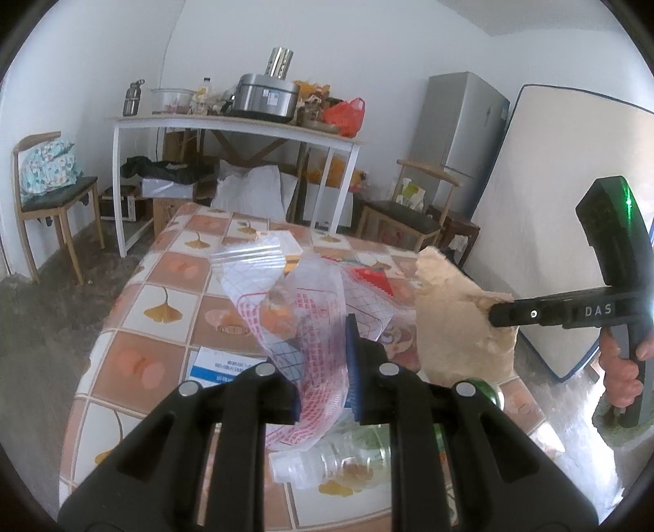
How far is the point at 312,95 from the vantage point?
1181 mm

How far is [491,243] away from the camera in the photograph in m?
1.666

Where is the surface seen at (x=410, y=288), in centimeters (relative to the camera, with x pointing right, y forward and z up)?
(16.8, 49.9, -5.6)

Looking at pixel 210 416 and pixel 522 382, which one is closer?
pixel 210 416

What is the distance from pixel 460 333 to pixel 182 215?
625 millimetres

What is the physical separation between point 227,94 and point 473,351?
1.688m

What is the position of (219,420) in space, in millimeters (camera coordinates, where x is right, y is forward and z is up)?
(-36, 65, -52)

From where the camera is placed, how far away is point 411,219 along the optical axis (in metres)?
1.354

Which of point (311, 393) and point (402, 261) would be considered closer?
point (311, 393)

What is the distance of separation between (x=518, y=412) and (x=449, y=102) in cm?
223.5

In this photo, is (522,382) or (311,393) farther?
(522,382)

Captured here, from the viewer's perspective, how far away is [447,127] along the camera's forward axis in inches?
67.54

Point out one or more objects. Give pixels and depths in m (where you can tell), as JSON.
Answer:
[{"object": "clear empty plastic bottle", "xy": [327, 462]}, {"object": "crumpled beige paper sheet", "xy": [454, 323], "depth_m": 0.177}]

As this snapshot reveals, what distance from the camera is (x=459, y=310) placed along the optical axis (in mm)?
175

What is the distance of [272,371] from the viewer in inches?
3.07

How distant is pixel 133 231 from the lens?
4.053 feet

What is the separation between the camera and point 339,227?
1.979 metres
